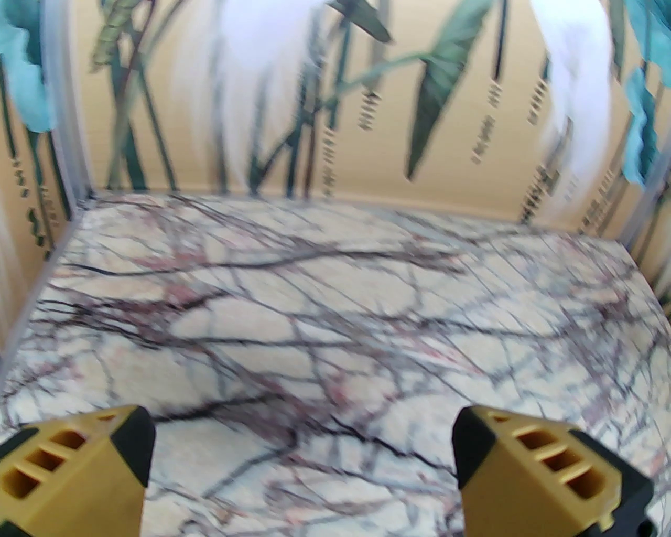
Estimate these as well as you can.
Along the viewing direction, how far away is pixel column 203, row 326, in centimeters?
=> 32.1 cm.
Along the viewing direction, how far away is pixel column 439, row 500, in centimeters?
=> 21.4 cm.
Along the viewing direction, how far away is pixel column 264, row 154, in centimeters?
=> 47.9 cm.
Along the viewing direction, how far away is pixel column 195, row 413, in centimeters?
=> 25.7 cm.
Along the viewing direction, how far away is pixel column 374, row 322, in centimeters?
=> 34.8 cm.
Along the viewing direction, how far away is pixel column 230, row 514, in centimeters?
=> 19.8 cm.
